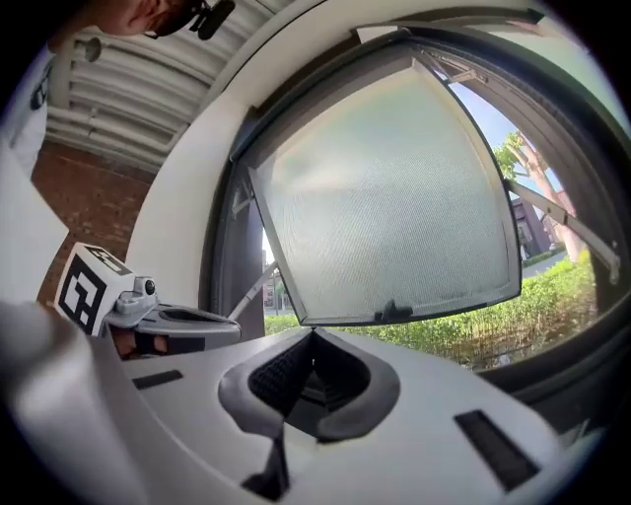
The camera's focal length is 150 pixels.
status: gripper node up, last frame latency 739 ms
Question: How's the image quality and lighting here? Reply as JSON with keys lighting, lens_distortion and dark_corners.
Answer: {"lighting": "bright daylight from outside", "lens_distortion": "strong fisheye", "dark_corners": true}

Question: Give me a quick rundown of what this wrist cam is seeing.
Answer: A tilted-open window with a framed mesh-like panel takes up most of the view, with green bushes and a tree outside. On the left there's a white device with a black-and-white marker cube, and part of a person shows at the top left. The gripper's white body and dark jaws are at the bottom.

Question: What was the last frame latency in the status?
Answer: The last frame latency was 739 ms.

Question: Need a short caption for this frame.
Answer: Gripper facing a tilted-open window

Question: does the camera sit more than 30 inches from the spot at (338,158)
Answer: No

